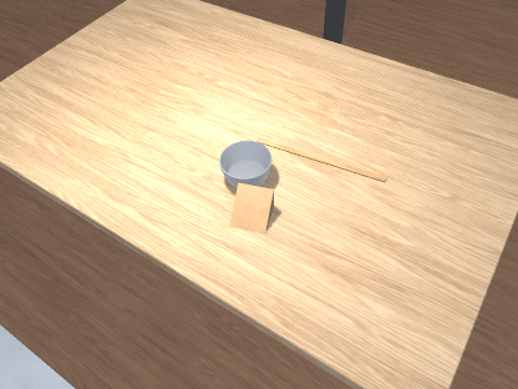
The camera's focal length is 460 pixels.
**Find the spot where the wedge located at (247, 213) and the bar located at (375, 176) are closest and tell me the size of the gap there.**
~14.6 cm

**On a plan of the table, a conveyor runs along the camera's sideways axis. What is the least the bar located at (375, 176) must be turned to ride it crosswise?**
~61 degrees

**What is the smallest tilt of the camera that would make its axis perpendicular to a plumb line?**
~51 degrees

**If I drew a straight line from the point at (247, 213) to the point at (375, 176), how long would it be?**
~28.1 cm

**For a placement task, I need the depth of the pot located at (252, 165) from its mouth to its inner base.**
~4.6 cm

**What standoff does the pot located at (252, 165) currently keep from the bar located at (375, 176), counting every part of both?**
~4.9 cm

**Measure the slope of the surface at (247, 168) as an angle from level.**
~0 degrees

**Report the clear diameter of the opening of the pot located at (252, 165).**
~10.3 cm

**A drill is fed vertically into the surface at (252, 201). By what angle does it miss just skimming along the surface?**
~54 degrees

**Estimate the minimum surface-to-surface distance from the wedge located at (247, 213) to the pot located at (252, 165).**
~1.2 cm

